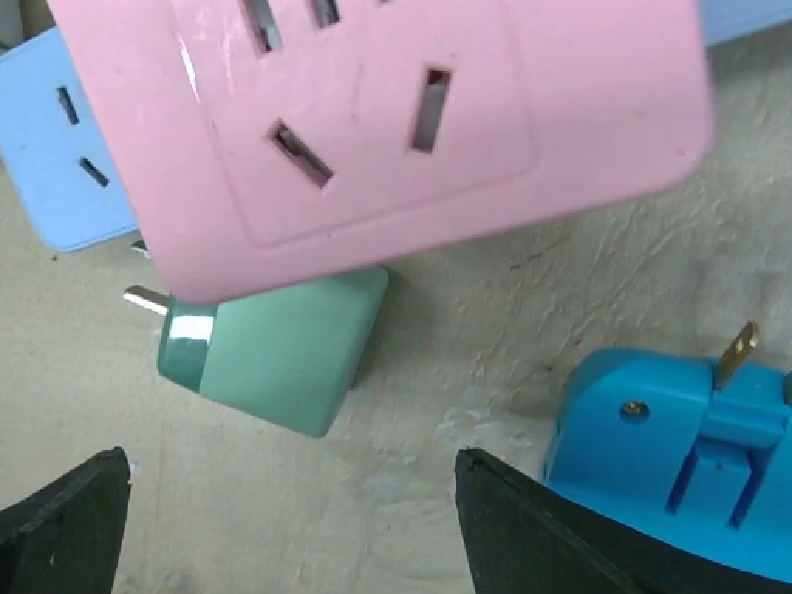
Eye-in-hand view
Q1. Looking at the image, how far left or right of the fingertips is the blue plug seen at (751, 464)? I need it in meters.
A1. 0.097 right

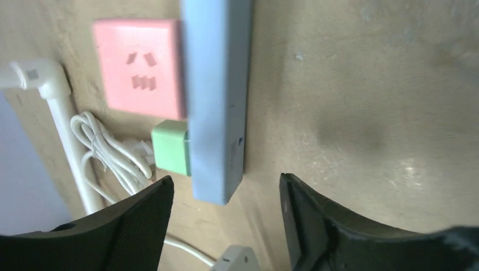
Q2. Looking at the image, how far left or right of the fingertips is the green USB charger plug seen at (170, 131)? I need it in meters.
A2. 0.050 left

